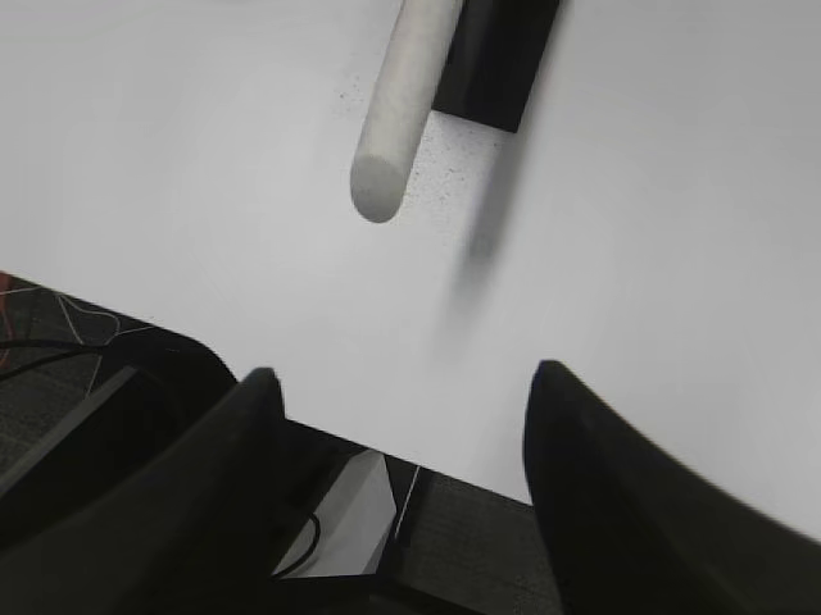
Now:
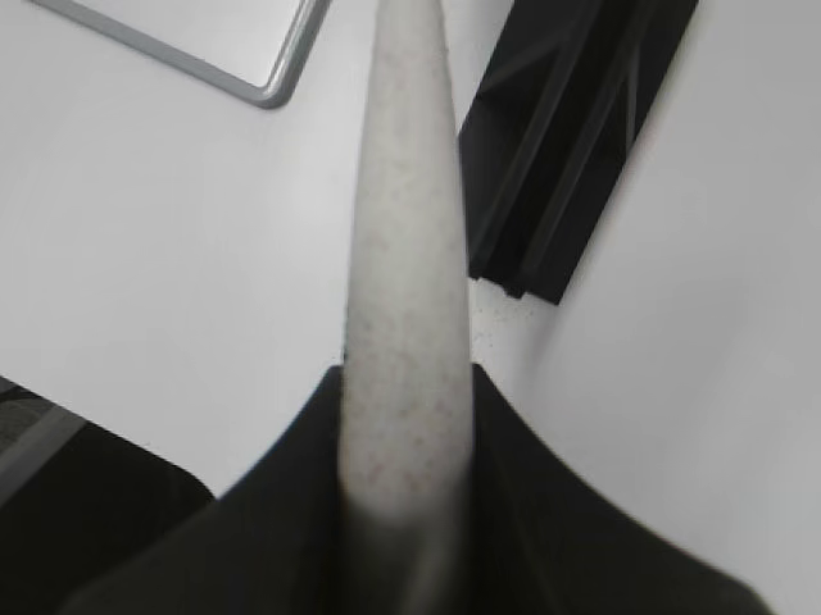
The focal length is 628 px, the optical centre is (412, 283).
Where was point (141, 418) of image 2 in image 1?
[135, 295]
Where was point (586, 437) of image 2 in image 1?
[553, 261]
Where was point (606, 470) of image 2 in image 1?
[574, 290]
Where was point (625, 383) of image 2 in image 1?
[583, 206]
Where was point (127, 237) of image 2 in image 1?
[113, 125]
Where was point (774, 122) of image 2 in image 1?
out of view
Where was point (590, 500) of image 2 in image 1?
on the gripper
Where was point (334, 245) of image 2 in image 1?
[304, 110]
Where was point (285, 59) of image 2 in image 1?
out of view
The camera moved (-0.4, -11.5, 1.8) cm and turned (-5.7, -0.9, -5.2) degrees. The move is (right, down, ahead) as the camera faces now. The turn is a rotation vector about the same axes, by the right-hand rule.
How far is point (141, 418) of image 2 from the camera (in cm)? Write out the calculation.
In image 1: (135, 295)
Lens distortion: small
Without the rotation = (135, 295) rotated by (5.7, 0.9, 5.2) degrees = (148, 208)
Parallax in y = 208 − 418 = -210 px
Pixels from centre = 208 − 283 = -75 px
Depth = (focal length × move down − pixels from centre × move ahead) ÷ parallax = (628 × (-11.5) − (-75) × 1.8) ÷ (-210) = (-7222 − (-135)) ÷ (-210) = -7087 ÷ (-210) = 33.7 cm
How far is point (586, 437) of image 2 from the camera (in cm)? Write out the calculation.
In image 1: (553, 261)
Lens distortion: small
Without the rotation = (553, 261) rotated by (5.7, 0.9, 5.2) degrees = (569, 211)
Parallax in y = 211 − 437 = -226 px
Pixels from centre = 211 − 283 = -72 px
Depth = (focal length × move down − pixels from centre × move ahead) ÷ parallax = (628 × (-11.5) − (-72) × 1.8) ÷ (-226) = (-7222 − (-129.6)) ÷ (-226) = -7092.4 ÷ (-226) = 31.4 cm
